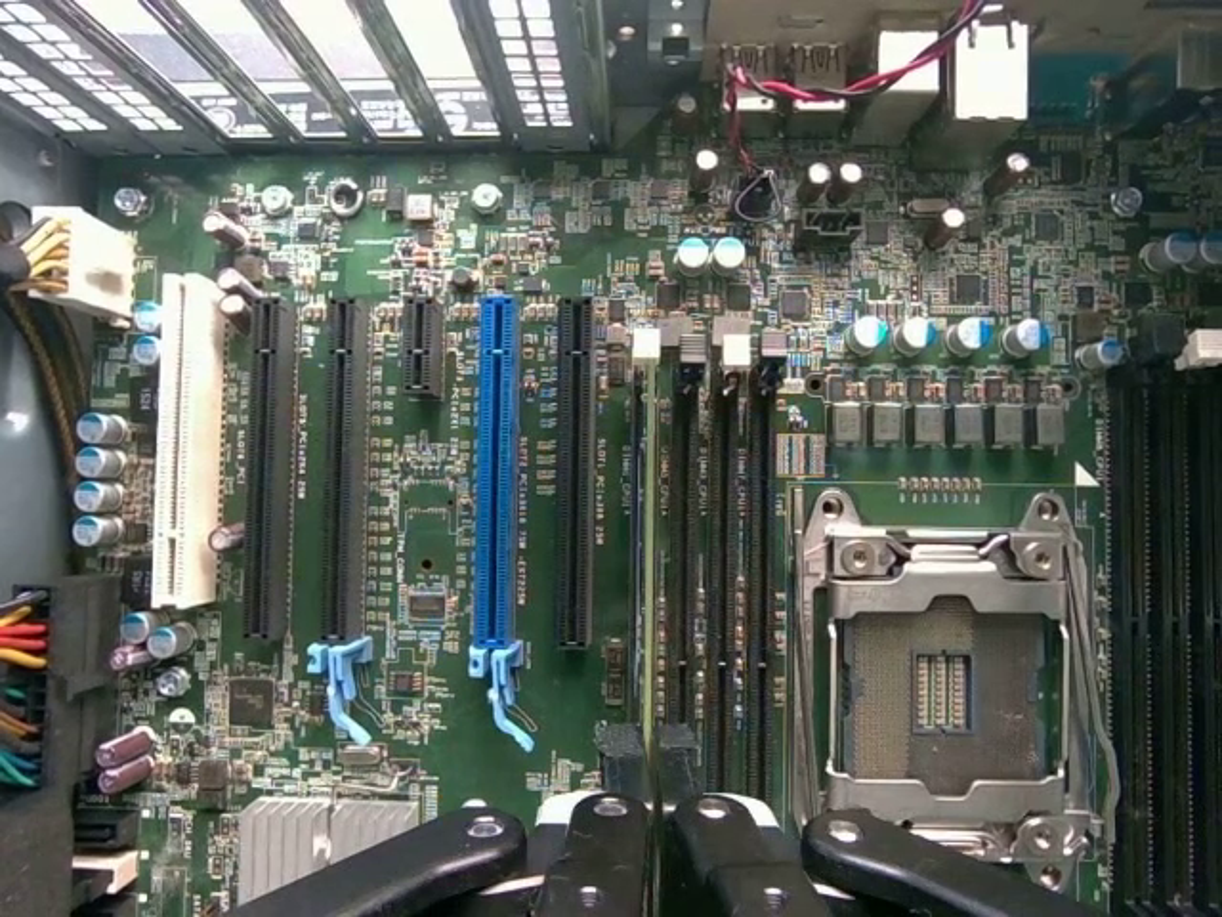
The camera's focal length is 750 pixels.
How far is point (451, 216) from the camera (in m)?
0.21
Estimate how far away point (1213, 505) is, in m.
0.20
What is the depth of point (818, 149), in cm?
20.4
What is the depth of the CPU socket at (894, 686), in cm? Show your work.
Actual size ~ 7.3 cm
Endpoints: (794, 685), (1075, 690)
Size in the image = sqrt((1075 - 794)**2 + (690 - 685)**2) = 281 px
Depth = focal length * actual size / size in the image = 750 * 7.3 / 281 = 19.5 cm
